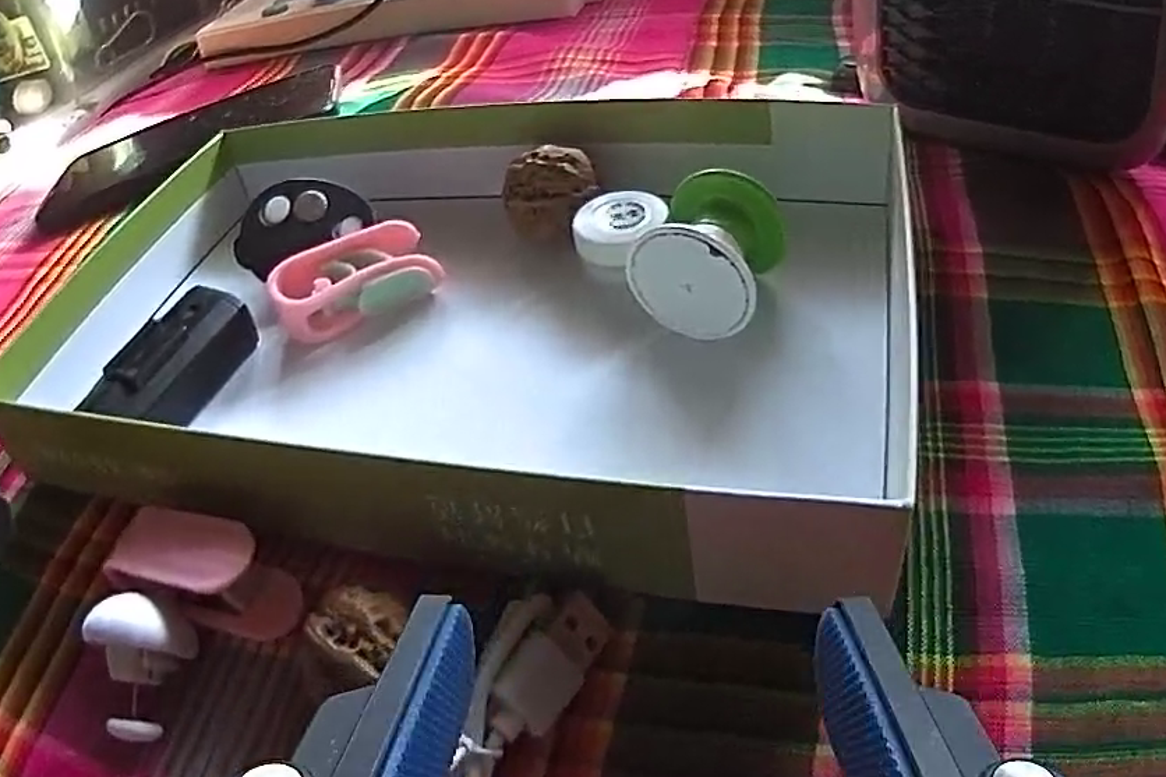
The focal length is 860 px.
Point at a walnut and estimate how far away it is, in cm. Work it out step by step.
Pixel: (546, 180)
Edge pixels: (518, 232), (572, 148)
Size in the image = √((572 − 518)² + (232 − 148)²) = 100 px
Real size ≈ 3.0 cm
Distance from the camera = focal length × real size ÷ size in the image = 860 × 3.0 ÷ 100 = 25.8 cm
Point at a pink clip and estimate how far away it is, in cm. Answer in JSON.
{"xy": [345, 281], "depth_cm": 23.1}
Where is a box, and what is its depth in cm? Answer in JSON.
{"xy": [522, 419], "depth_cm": 20.9}
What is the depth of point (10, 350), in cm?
20.3
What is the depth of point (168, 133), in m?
0.373
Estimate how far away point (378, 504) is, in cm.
16.4
